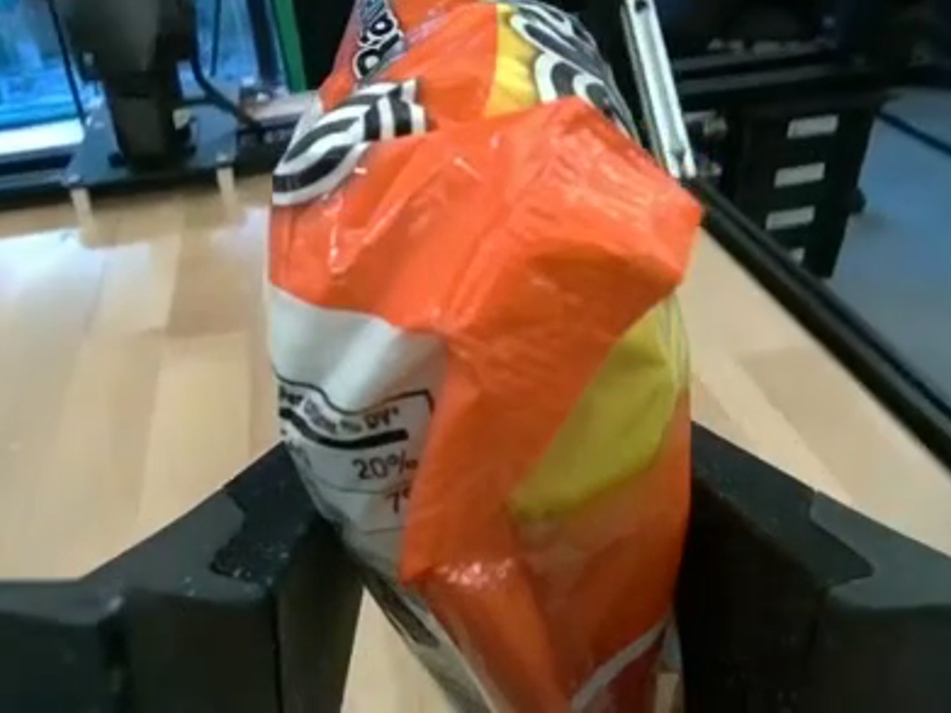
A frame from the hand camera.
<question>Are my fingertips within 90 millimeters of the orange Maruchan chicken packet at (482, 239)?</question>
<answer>Yes</answer>
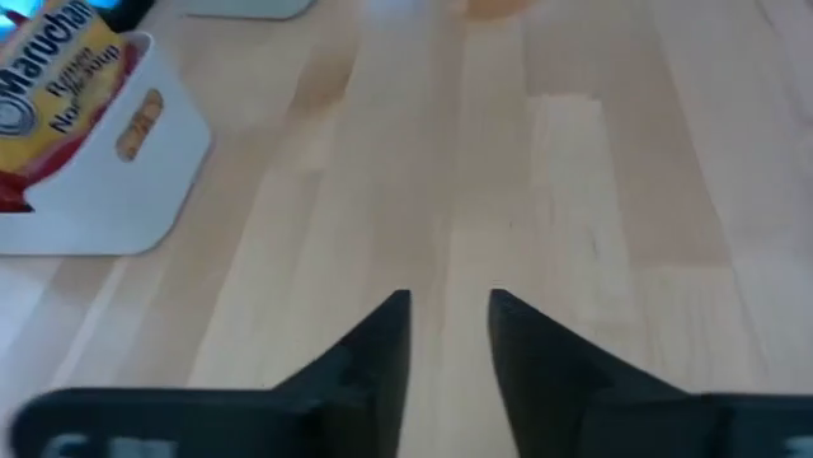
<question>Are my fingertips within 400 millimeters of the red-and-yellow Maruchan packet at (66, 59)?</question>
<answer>Yes</answer>
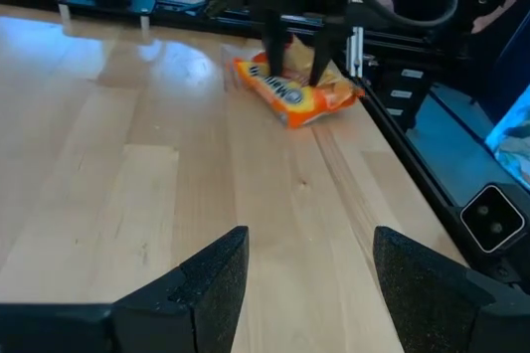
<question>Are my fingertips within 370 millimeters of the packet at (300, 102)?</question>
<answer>Yes</answer>
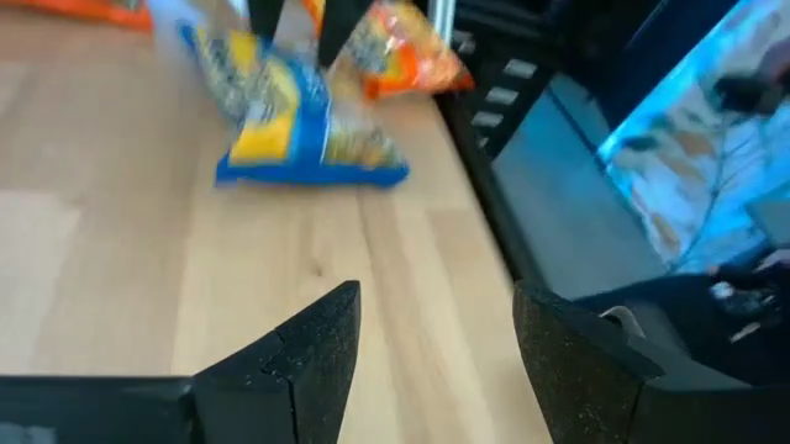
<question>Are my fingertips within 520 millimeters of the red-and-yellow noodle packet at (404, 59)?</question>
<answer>Yes</answer>
